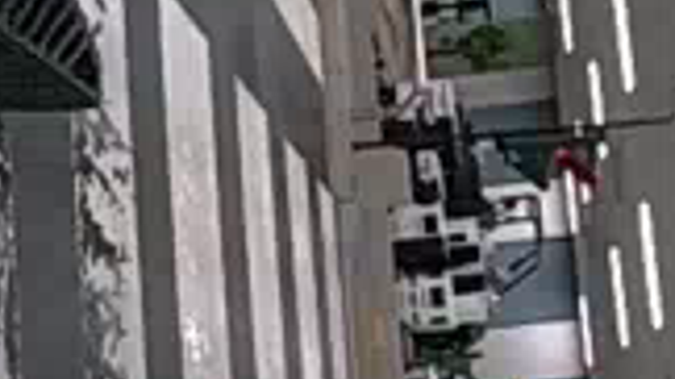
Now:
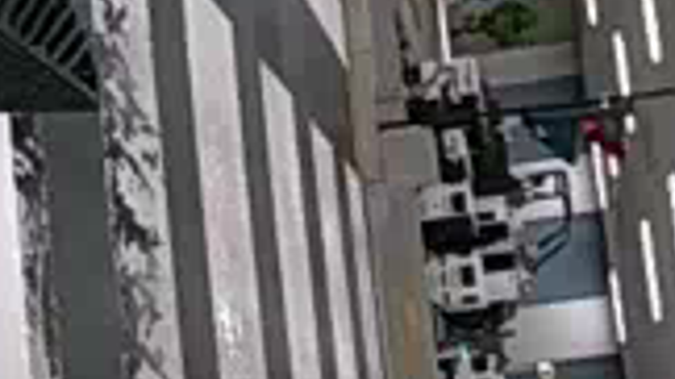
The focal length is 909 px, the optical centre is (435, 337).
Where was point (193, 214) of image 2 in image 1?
[163, 231]
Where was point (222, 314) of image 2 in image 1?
[189, 332]
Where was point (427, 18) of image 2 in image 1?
[404, 40]
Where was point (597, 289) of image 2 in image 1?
[567, 313]
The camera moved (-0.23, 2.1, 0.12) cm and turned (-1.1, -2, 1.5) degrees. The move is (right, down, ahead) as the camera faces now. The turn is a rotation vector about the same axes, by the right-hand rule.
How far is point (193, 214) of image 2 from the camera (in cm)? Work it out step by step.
Same point in image 1: (163, 231)
Lens distortion: small
Corrected for the turn = (163, 231) rotated by (1.1, 2, -1.5) degrees = (194, 221)
Parallax in y = 221 - 214 = 7 px, too small to triangulate
Depth ≈ 306.3 cm
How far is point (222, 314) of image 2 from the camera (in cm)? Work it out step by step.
Same point in image 1: (189, 332)
Lens distortion: small
Corrected for the turn = (189, 332) rotated by (1.1, 2, -1.5) degrees = (222, 321)
Parallax in y = 321 - 314 = 7 px, too small to triangulate
Depth ≈ 325.7 cm
